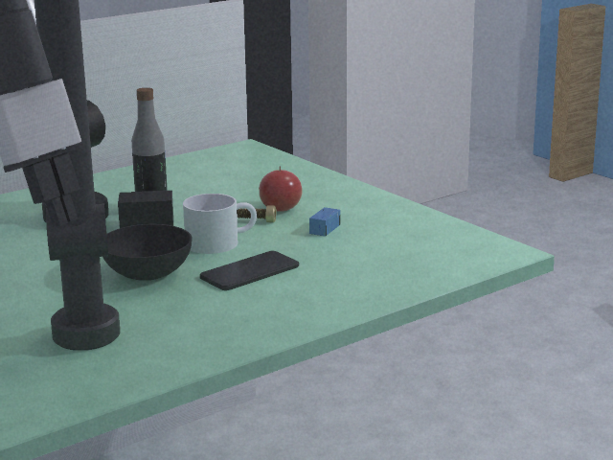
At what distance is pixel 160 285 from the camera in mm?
1866

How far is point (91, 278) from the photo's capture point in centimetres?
164.0

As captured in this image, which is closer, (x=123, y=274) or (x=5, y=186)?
(x=123, y=274)

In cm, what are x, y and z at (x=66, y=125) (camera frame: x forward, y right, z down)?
(113.8, -23.3, -10.2)

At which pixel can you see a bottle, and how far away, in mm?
(147, 147), 2120 mm

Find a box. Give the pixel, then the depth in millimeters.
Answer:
(146, 208), 2065 millimeters

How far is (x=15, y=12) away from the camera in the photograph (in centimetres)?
108.6

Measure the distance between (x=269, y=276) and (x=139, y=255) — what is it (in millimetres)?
231

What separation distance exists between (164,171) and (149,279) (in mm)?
342

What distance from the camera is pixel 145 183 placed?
2145 mm

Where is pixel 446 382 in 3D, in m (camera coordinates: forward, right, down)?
(2.956, 0.354, 0.385)

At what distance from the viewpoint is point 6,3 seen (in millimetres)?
1083

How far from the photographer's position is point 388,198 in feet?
7.342

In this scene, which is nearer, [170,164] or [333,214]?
[333,214]

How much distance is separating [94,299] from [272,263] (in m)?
0.367

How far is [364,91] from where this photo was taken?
3890 millimetres

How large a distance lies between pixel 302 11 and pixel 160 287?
3510mm

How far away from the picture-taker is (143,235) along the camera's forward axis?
6.442 feet

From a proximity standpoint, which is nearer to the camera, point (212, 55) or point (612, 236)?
point (212, 55)
